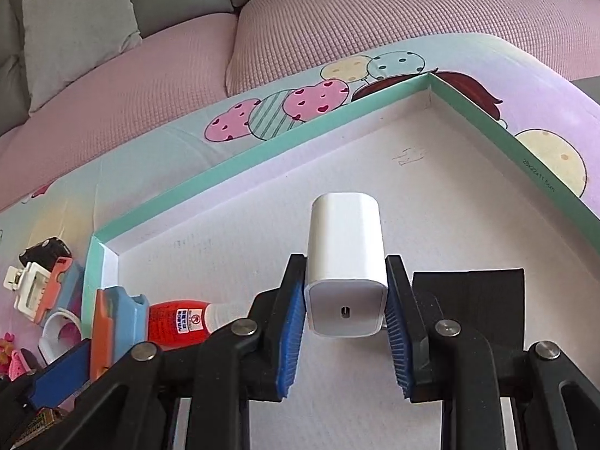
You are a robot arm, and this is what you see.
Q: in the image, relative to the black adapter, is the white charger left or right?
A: Left
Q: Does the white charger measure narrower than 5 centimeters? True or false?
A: True
